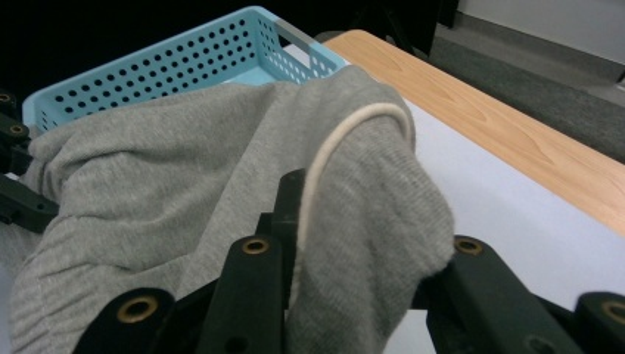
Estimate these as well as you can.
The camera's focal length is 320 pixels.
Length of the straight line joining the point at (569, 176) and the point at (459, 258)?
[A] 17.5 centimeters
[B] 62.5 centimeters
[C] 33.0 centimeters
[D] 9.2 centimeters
C
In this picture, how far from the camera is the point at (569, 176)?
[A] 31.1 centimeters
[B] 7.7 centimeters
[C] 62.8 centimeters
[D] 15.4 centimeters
A
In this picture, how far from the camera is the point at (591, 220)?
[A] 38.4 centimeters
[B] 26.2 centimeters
B
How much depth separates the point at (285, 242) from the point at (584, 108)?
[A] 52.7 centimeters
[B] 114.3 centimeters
B
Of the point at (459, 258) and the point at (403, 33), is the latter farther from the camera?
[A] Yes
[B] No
A
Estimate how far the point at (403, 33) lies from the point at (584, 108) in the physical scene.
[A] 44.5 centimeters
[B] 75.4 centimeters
B
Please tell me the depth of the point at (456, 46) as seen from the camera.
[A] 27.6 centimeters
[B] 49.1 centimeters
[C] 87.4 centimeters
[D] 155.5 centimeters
D
